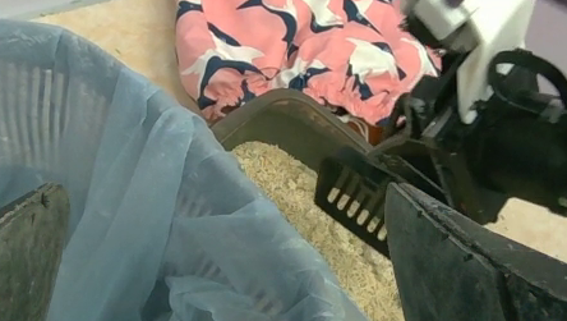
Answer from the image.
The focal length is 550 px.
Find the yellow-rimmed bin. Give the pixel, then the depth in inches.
not in frame
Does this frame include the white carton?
no
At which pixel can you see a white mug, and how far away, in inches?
not found
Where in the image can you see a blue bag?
<211, 243>
